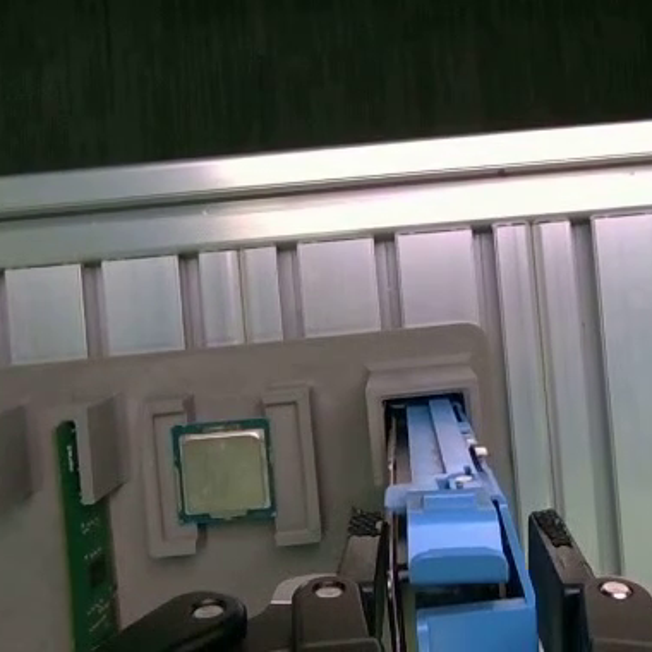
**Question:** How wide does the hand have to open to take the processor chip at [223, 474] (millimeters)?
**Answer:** 35 millimeters

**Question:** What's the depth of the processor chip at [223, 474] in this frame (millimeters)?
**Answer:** 250 millimeters

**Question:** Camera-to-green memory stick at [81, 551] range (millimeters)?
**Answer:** 242 millimeters

